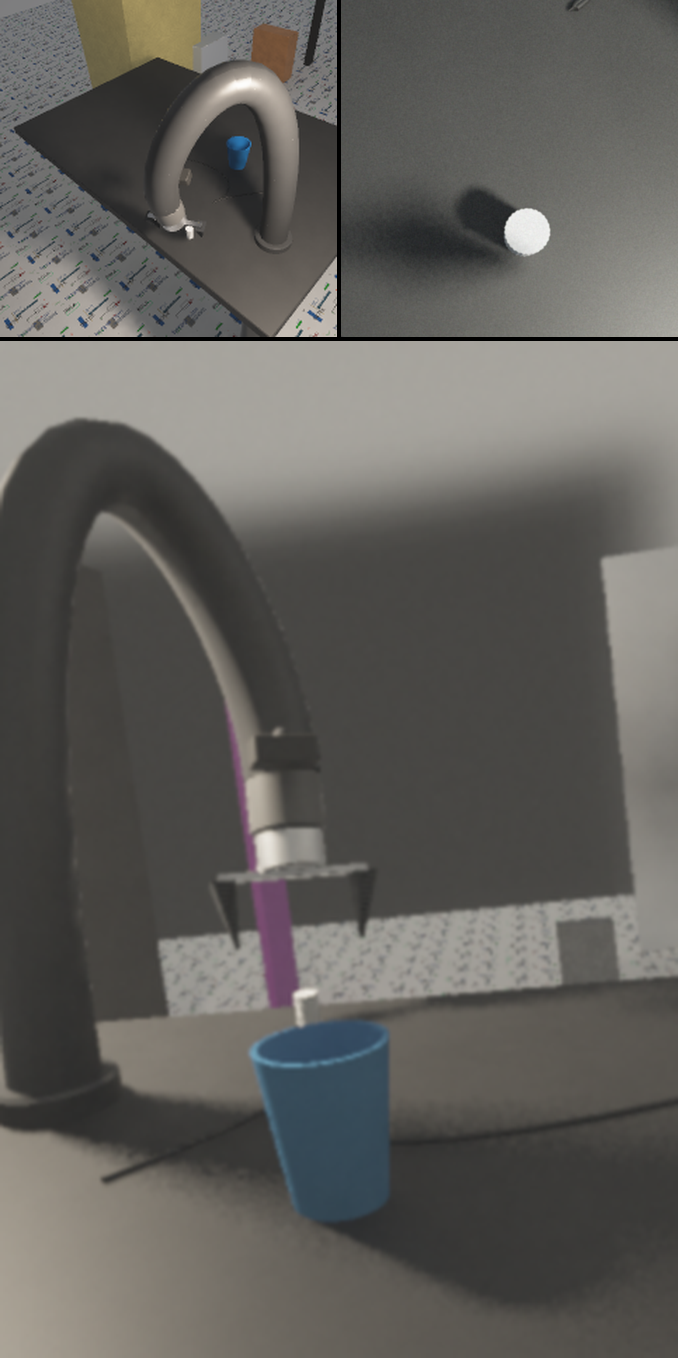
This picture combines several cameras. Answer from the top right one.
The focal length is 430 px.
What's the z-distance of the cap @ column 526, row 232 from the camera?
In this image, the depth of the cap @ column 526, row 232 is roughly 0.178 metres.
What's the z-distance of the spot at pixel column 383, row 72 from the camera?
In this image, the depth of the spot at pixel column 383, row 72 is roughly 0.225 metres.
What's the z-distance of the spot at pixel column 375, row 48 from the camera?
In this image, the depth of the spot at pixel column 375, row 48 is roughly 0.228 metres.
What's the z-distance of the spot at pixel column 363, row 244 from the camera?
In this image, the depth of the spot at pixel column 363, row 244 is roughly 0.206 metres.
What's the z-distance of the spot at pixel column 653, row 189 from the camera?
In this image, the depth of the spot at pixel column 653, row 189 is roughly 0.214 metres.
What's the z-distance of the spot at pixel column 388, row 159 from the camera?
In this image, the depth of the spot at pixel column 388, row 159 is roughly 0.215 metres.
